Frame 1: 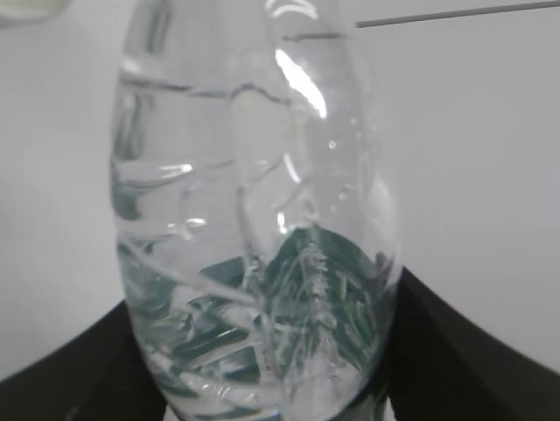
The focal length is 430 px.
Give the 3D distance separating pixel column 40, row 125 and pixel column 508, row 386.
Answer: I'd say 27 cm.
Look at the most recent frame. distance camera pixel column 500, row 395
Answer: Approximately 6 cm.
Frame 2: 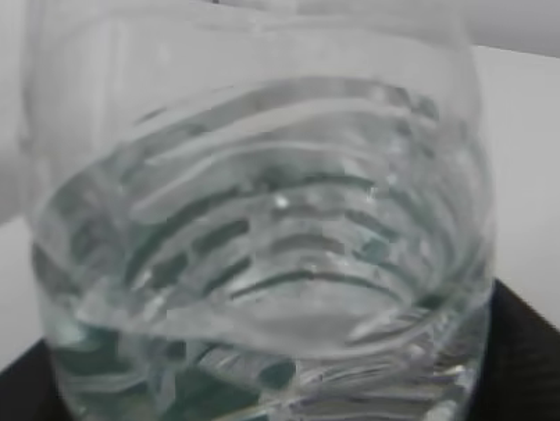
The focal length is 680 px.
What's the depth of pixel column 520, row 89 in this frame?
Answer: Roughly 33 cm.
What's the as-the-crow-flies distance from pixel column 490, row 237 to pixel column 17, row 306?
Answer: 17 cm
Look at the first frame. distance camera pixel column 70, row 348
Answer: That's 8 cm.
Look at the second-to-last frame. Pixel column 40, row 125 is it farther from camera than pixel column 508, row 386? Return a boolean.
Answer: True
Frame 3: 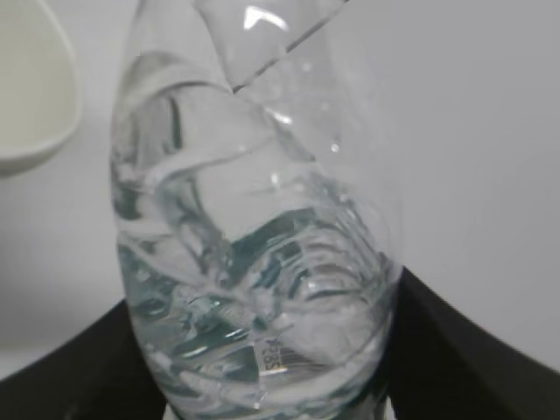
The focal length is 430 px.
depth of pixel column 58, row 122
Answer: Around 29 cm.
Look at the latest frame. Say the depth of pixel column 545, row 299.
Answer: Looks like 36 cm.
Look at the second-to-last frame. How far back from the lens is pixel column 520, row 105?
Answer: Close to 32 cm.
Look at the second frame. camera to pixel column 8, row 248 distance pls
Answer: Close to 29 cm.
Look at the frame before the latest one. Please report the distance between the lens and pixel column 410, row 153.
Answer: It's about 30 cm away.
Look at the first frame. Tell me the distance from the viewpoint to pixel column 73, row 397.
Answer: Maybe 6 cm.
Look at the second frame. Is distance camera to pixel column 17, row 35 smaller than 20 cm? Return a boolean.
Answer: False
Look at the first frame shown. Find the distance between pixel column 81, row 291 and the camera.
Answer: Roughly 28 cm from the viewpoint.
